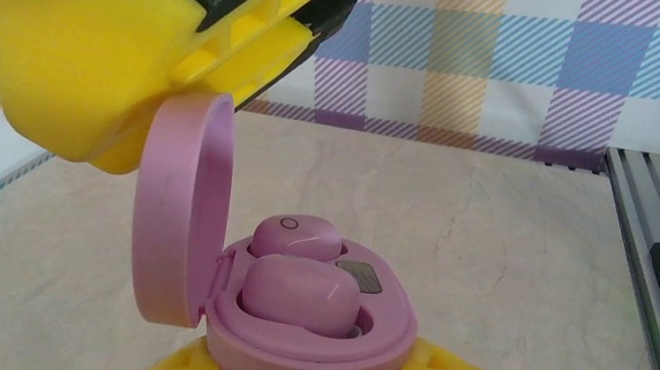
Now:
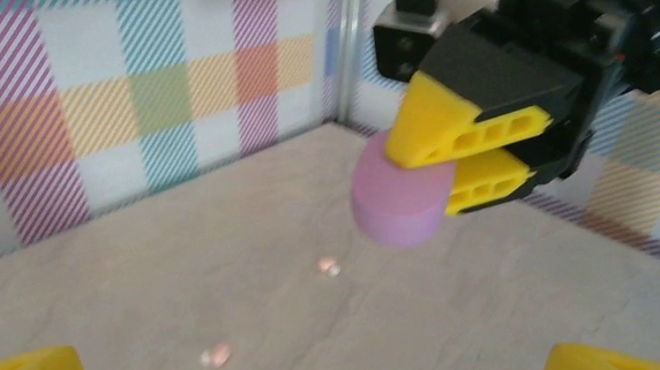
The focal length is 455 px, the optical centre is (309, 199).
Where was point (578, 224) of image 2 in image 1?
[417, 140]
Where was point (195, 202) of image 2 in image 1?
[0, 220]
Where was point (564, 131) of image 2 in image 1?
moved
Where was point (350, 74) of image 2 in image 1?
hidden
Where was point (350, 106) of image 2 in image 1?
hidden
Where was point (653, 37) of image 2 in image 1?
out of view
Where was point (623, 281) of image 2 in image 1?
[463, 181]
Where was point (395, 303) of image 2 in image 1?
hidden
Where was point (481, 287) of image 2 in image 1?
[339, 224]
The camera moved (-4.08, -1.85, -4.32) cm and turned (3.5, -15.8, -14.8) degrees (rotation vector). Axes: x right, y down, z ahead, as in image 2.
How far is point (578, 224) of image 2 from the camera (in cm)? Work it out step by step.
Same point in image 1: (417, 140)
Lens distortion: small
Without the rotation = (417, 140) rotated by (-3.5, 15.8, 14.8) degrees = (570, 213)
Shift in y = 213 - 224 = -11 px
Pixels from centre = 213 - 199 = 14 px
Depth = (focal length * move down - pixels from centre * move ahead) / shift = (455 * (-1.85) - 14 * (-4.32)) / (-11) = (-841.75 - (-60.48)) / (-11) = -781.27 / (-11) = 71.0 cm
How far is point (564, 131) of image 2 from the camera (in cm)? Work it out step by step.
Same point in image 1: it moved, so can't triangulate
Depth by eye ~ 20.7 cm
